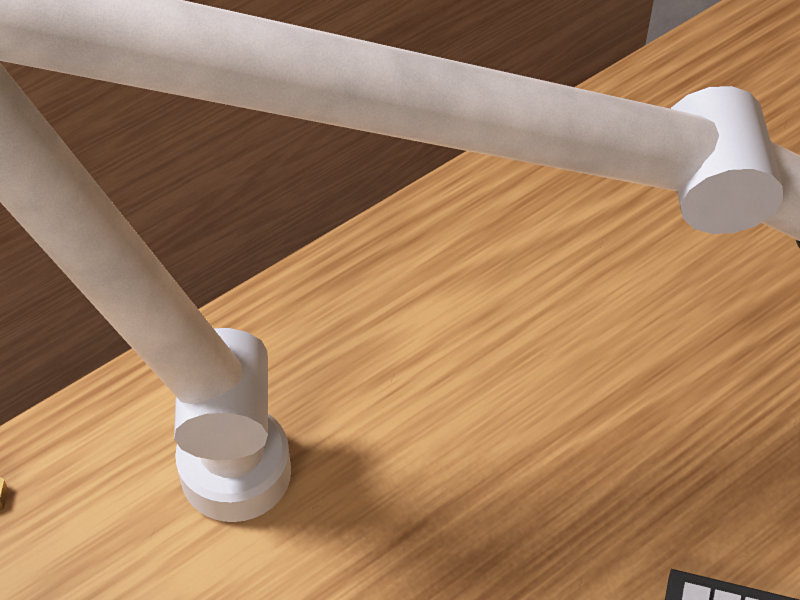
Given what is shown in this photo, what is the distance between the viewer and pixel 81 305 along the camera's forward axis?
1482 millimetres

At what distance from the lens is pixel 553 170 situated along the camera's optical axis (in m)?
1.143

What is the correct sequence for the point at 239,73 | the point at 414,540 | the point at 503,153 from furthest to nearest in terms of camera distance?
1. the point at 414,540
2. the point at 503,153
3. the point at 239,73

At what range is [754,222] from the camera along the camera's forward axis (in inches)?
32.31

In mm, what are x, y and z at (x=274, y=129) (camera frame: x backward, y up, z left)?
(-1491, 173, 127)

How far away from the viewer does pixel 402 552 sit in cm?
95.2

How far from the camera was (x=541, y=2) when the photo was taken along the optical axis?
1645 millimetres

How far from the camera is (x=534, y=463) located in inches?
38.99

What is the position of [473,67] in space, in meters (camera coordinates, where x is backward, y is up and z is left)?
(-0.742, 0.117, -0.037)

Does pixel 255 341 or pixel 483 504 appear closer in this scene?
pixel 255 341

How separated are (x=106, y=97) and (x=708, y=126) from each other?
66.9cm

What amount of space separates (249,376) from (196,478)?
9.8 cm

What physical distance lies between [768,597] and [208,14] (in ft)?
1.675

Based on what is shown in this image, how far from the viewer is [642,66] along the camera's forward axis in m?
1.209

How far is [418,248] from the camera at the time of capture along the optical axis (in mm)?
1097

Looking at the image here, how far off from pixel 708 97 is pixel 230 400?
0.325 m

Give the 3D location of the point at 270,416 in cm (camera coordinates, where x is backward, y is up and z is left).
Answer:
(-97.4, -7.7, 8.6)

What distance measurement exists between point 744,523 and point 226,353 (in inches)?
14.21

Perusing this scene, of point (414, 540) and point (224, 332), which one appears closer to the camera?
point (224, 332)

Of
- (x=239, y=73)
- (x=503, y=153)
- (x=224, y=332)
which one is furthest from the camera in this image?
(x=224, y=332)

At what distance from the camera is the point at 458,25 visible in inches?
61.94

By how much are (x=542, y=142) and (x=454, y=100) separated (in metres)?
0.057

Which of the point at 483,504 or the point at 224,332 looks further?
the point at 483,504
